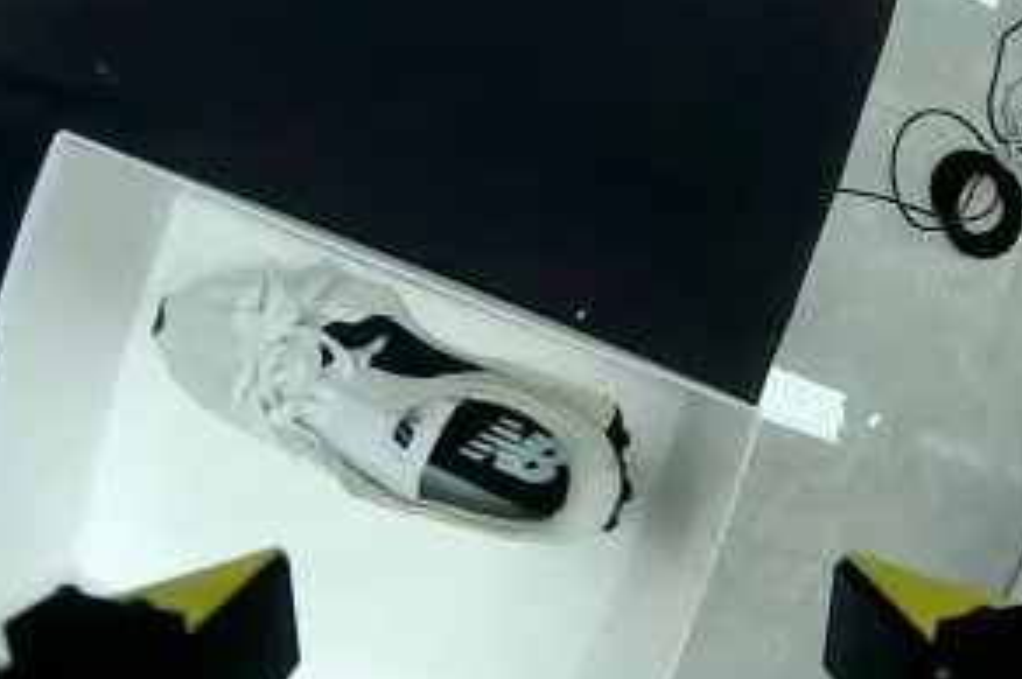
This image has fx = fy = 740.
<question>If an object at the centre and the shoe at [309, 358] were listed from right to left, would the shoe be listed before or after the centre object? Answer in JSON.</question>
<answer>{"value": "after"}</answer>
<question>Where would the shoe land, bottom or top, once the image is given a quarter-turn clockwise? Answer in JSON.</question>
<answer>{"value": "top"}</answer>
